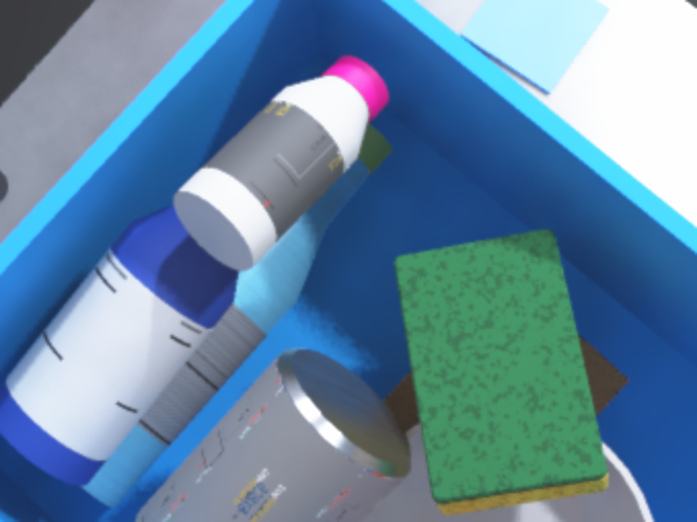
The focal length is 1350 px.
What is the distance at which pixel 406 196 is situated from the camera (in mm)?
734

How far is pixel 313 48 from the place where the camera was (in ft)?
2.386

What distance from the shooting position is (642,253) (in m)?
0.617

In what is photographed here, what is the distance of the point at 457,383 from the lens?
58.0cm

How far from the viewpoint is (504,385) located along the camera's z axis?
577 mm

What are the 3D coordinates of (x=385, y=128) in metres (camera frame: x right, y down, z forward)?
(0.020, -0.073, 0.740)

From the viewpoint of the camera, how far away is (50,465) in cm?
59.9

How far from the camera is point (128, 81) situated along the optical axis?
74.7 centimetres

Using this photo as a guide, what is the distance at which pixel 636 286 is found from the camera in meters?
0.672

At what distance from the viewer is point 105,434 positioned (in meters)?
0.606
